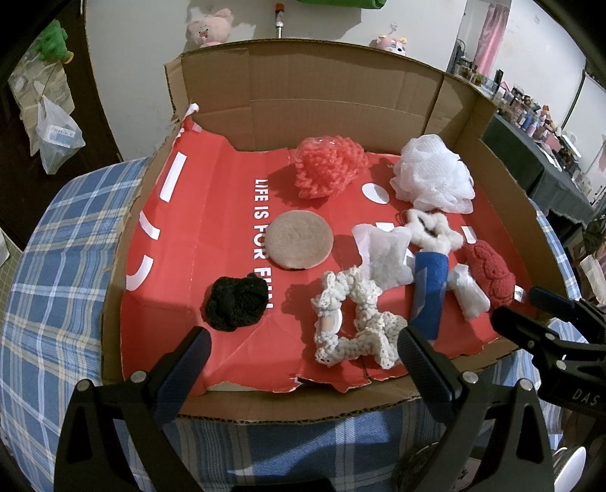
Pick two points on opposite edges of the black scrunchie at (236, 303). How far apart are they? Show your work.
Physical size ~ 3.0 cm
Edge pixels: (233, 278), (240, 326)
Apparent size = sqrt((240 - 233)**2 + (326 - 278)**2) = 49 px
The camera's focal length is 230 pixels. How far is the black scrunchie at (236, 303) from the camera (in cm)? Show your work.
Depth = focal length * physical size / apparent size = 230 * 3.0 / 49 = 14.1 cm
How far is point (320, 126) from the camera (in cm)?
23.5
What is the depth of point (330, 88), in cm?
19.3
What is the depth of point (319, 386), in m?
0.13
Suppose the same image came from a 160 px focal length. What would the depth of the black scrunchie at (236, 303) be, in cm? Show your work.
Depth = focal length * physical size / apparent size = 160 * 3.0 / 49 = 9.8 cm
